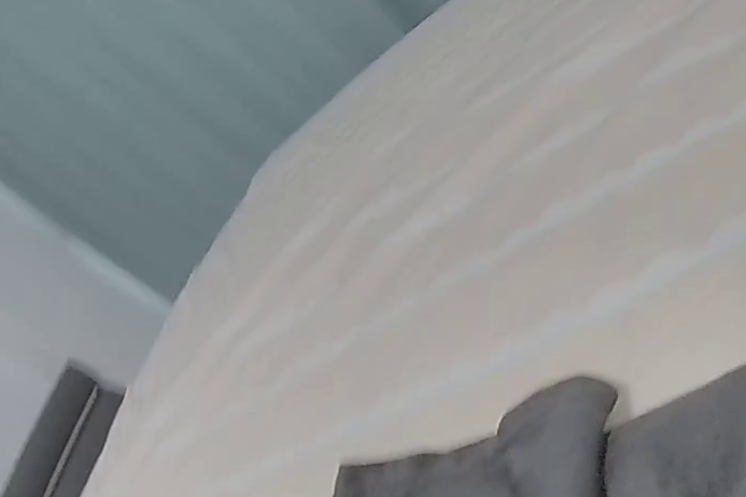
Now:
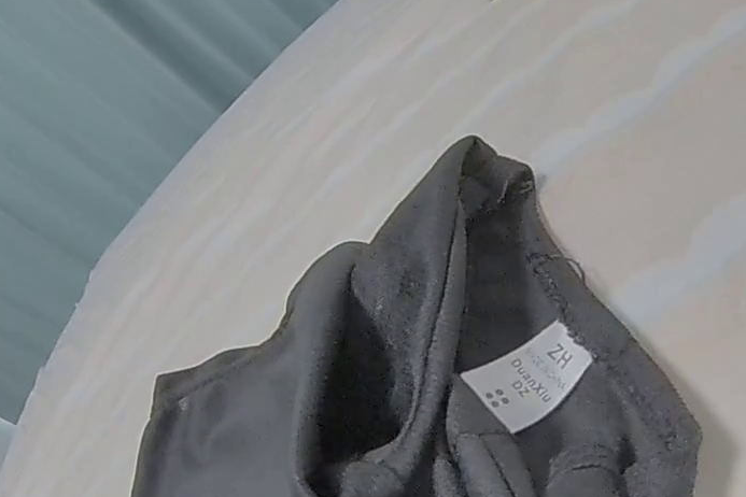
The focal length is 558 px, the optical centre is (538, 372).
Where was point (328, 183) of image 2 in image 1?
[547, 220]
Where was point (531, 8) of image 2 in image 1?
out of view
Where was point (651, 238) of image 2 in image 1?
out of view
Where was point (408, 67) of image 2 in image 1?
[651, 82]
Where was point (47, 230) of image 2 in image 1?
[218, 122]
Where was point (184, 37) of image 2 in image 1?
out of view
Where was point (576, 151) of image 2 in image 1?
out of view
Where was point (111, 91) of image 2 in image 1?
out of view
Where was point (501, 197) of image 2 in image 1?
out of view
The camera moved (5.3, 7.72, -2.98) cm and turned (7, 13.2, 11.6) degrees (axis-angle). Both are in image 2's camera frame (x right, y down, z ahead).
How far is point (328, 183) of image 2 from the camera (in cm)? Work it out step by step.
Same point in image 1: (547, 220)
Lens distortion: too large to triangulate
Depth ≈ 31.6 cm
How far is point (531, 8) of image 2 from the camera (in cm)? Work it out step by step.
Same point in image 1: out of view, so can't triangulate
Depth ≈ 28.4 cm
